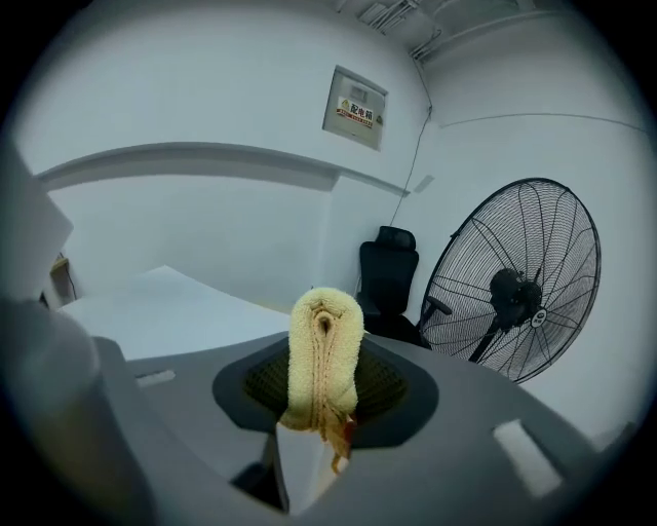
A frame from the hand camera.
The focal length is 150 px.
pixel [272, 117] camera range ... 0.664 m
viewer distance to pixel [236, 355] ... 0.060 m
z offset pixel [399, 172] from the cloth seen at [324, 353] ... 0.993 m
pixel [397, 210] distance from pixel [275, 276] ... 1.119 m
